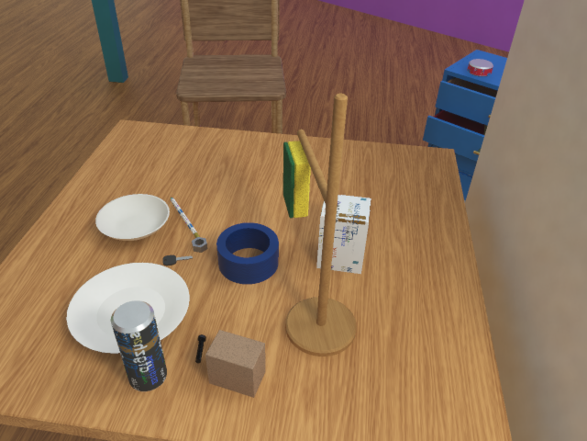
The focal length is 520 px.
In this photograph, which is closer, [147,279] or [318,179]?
[318,179]

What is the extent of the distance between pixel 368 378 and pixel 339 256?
21.9 centimetres

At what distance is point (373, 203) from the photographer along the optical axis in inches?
41.59

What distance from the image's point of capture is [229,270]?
863mm

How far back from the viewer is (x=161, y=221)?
3.196 ft

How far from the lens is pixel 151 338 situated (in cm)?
65.4

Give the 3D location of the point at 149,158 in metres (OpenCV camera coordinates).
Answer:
(-0.328, -0.140, 1.168)

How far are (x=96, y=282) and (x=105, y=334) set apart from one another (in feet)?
0.34

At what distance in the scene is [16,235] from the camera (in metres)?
2.05

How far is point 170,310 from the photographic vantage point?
813 mm

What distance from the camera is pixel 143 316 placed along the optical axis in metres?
0.64

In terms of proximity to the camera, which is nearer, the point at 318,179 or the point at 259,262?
the point at 318,179

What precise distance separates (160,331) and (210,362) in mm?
128

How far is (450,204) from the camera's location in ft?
3.48

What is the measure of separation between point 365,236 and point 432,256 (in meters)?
0.17

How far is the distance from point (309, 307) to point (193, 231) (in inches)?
11.15

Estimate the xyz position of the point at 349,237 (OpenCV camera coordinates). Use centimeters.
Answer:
(9.3, 2.8, 85.0)

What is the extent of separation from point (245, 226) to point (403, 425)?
0.42 meters

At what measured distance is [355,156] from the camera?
1194mm

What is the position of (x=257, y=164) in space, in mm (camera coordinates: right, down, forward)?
(-81, -124, 1157)
